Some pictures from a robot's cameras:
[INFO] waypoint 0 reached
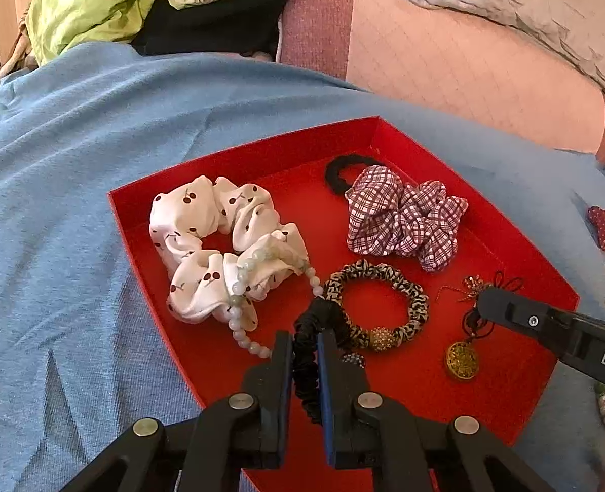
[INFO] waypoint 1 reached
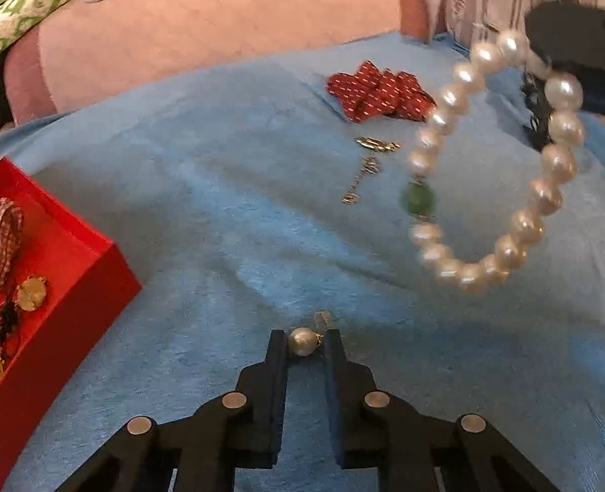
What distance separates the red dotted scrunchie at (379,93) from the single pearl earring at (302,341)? 8.3 inches or so.
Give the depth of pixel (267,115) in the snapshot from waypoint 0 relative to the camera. 12.1 inches.
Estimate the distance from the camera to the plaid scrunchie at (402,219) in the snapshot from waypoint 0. The plaid scrunchie at (402,219) in the snapshot from waypoint 0 sits about 7.2 inches away.
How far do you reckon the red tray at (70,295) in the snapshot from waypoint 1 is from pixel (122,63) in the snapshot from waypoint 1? About 16.5 inches, straight-line.
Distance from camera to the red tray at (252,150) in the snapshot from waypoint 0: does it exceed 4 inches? yes
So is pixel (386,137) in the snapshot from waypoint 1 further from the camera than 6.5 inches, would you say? yes
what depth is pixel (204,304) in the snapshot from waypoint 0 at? Around 5.1 inches.
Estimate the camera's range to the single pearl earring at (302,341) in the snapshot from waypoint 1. 4.8 inches or so.
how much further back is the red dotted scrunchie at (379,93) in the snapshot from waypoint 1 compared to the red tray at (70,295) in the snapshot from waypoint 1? The red dotted scrunchie at (379,93) in the snapshot from waypoint 1 sits 5.2 inches further back.
